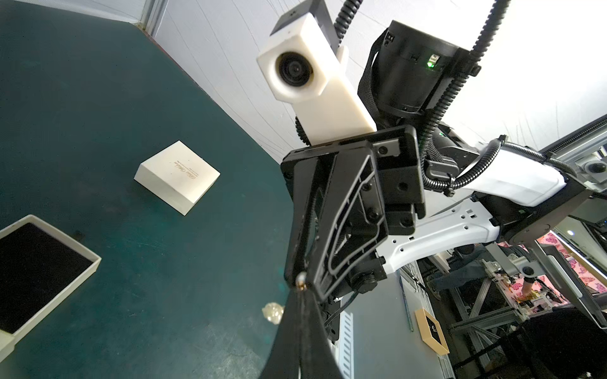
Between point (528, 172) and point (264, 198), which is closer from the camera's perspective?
point (528, 172)

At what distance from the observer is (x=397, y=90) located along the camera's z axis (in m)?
0.169

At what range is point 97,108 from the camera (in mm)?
350

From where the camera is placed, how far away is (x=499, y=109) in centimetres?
55.7

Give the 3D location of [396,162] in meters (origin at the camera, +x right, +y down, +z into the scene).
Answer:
(0.060, -0.012, 0.132)

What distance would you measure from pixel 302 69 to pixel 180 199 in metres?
0.301

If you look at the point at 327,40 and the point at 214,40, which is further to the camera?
the point at 214,40

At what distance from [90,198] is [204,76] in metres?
0.479

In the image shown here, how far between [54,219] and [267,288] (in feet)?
0.950

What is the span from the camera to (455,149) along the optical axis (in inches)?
8.43

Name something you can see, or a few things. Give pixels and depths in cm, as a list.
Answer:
- white box sleeve [177,177]: 33.8 cm

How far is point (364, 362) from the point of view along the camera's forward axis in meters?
0.422

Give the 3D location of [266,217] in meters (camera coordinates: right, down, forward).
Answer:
(-0.076, 0.070, 0.475)

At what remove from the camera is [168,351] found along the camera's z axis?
239mm

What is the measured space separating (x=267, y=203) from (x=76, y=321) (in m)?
0.338

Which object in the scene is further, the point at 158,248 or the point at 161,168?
the point at 161,168

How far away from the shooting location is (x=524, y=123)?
0.562 meters

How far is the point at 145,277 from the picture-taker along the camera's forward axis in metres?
0.264
